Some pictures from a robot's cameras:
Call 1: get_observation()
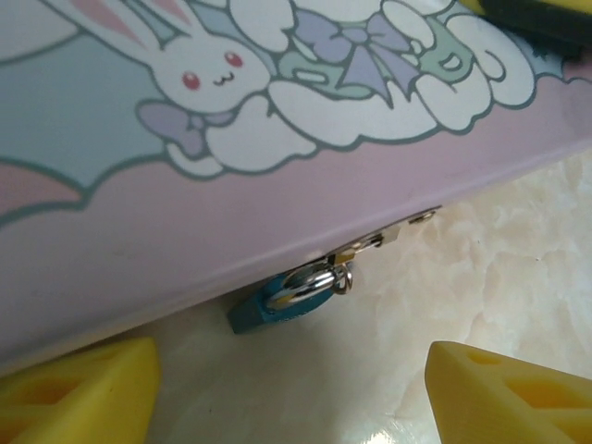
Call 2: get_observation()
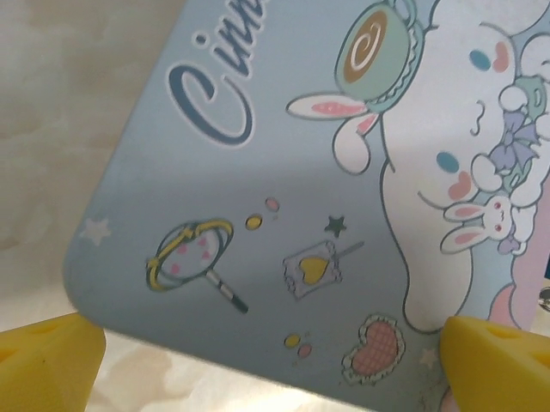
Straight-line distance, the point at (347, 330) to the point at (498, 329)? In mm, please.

Close to 36 millimetres.

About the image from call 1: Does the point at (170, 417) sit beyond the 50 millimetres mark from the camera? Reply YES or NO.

YES

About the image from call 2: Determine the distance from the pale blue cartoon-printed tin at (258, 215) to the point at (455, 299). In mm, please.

Close to 62 millimetres.

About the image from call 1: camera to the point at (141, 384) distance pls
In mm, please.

It's about 85 millimetres away.

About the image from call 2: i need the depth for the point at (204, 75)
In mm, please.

80 millimetres.

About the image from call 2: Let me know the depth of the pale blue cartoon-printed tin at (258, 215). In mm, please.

83 millimetres, roughly.

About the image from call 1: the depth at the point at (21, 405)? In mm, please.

I'd say 61 millimetres.

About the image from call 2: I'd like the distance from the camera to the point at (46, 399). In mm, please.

The camera is 73 millimetres from the point at (46, 399).

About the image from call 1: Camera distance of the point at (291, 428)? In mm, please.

Roughly 105 millimetres from the viewpoint.

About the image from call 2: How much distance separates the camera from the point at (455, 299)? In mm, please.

Somewhere near 96 millimetres.

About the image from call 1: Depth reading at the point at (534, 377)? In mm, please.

Roughly 72 millimetres.

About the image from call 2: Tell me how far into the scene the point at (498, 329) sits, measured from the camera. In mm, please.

I'd estimate 82 millimetres.

